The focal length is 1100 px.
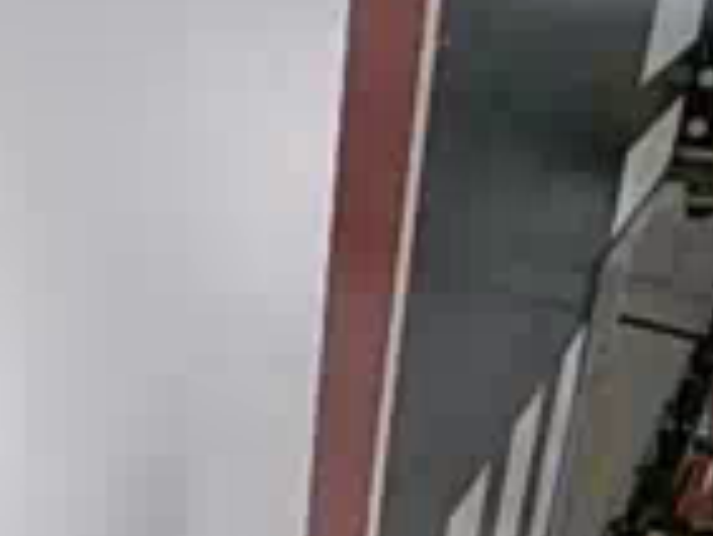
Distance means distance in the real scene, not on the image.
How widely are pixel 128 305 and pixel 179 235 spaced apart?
4.1 cm

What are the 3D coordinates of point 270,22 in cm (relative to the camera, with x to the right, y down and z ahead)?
(-4.2, -11.6, 52.5)

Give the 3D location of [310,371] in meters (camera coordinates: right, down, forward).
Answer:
(-0.030, 0.064, 0.671)

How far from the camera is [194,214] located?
506mm

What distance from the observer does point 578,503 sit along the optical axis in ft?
27.235

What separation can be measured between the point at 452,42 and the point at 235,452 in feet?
9.596

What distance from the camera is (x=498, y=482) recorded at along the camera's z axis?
5618mm

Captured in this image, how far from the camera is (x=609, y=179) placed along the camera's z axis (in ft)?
21.492

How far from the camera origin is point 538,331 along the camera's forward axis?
5665 millimetres

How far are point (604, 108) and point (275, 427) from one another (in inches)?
217.13

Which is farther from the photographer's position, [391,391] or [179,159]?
[391,391]

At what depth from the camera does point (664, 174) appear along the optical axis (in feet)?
27.982

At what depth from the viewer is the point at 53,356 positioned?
1.481 ft

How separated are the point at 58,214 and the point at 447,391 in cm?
397.3

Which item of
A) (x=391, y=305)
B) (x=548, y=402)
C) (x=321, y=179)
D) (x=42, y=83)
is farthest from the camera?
(x=548, y=402)

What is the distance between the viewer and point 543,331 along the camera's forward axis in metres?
5.845

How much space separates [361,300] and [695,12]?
561.2 cm

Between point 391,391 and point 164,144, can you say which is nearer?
point 164,144

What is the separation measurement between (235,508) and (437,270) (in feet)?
10.569

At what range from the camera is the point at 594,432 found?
806.9 centimetres

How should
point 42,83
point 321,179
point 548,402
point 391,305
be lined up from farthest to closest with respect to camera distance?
point 548,402 > point 391,305 > point 321,179 > point 42,83

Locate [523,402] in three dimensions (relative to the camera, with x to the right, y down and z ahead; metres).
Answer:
(0.825, 0.689, 5.707)

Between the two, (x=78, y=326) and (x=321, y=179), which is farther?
(x=321, y=179)
